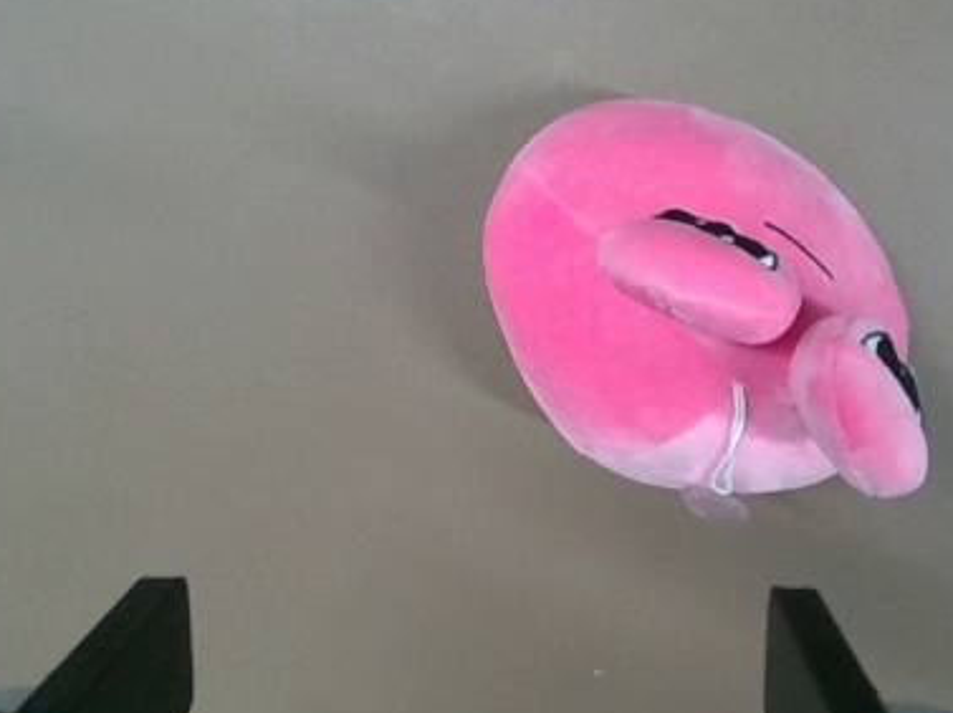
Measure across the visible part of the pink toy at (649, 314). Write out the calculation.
Actual span ≈ 15.1 cm
Edge pixels: (507, 339), (890, 274)
Apparent span = sqrt((890 - 507)^2 + (339 - 274)^2) = 388 px
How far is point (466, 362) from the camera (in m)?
0.479
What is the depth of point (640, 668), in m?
0.500
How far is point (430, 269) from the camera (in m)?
0.473
